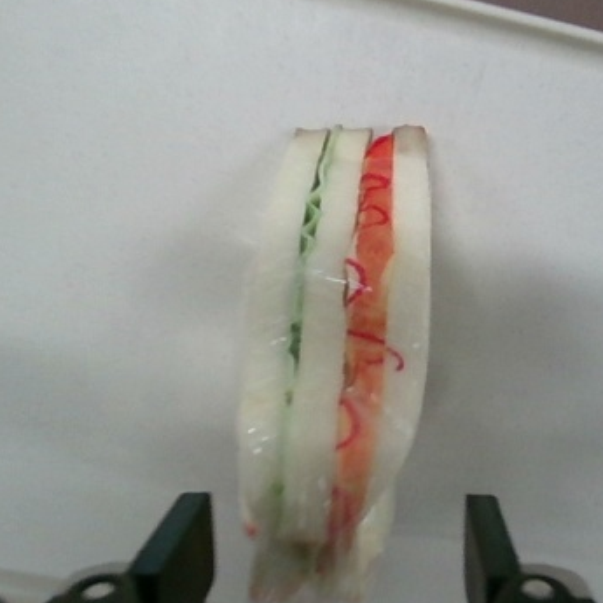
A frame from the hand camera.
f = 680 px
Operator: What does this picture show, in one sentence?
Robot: A sandwich in clear plastic wrap lies on a pale surface, with two dark gripper fingers at the bottom of the view.
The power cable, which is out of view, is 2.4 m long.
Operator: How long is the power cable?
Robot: The power cable is 2.4 m long.
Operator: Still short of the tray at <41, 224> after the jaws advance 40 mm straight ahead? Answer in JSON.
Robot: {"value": true}
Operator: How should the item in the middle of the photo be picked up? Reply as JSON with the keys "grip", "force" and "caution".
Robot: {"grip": "hold it across its two long outer sides", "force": "gentle", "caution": "it is soft, so avoid squashing it or tearing its wrapping"}
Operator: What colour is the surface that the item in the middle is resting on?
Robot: The surface is white.
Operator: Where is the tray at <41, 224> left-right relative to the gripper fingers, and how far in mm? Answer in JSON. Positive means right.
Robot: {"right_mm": -112}
